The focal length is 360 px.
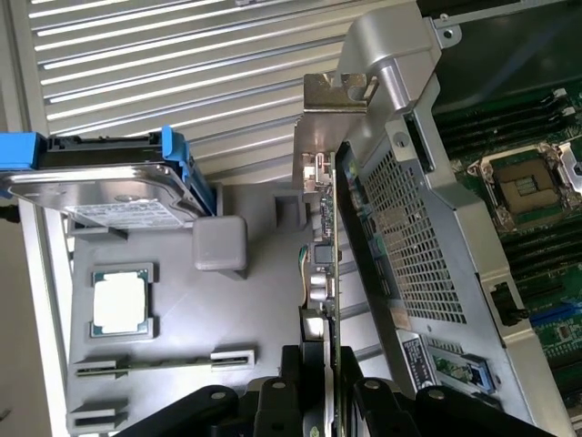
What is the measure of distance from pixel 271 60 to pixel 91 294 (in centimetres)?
28.8

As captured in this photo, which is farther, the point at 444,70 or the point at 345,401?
the point at 444,70

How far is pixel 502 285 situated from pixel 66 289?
1.119 ft

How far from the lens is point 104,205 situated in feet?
0.769

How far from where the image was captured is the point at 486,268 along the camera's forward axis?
16.9 centimetres

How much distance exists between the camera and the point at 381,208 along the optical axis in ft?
0.891

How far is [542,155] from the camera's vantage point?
0.346 meters

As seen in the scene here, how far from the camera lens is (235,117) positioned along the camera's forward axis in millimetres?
364

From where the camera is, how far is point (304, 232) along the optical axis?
1.111 ft

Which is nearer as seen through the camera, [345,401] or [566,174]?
[345,401]

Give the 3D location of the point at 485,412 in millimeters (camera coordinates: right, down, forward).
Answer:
(50, 49, 91)

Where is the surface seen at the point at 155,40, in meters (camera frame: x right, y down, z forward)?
(-0.142, -0.193, 0.376)

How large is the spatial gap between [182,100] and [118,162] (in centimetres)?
20.2

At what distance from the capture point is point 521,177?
1.116 ft

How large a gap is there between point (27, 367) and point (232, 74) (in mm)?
1189

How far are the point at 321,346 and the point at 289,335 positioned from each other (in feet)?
0.648

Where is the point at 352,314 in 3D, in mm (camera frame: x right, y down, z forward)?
(57, 85, 329)

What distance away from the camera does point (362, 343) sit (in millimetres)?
324

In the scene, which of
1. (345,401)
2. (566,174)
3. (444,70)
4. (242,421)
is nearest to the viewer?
(242,421)

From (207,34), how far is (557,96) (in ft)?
1.177

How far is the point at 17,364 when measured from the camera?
42.68 inches

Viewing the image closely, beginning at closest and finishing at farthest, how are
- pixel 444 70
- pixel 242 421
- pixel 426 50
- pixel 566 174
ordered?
pixel 242 421 → pixel 426 50 → pixel 444 70 → pixel 566 174

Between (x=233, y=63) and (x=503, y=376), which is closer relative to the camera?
(x=503, y=376)
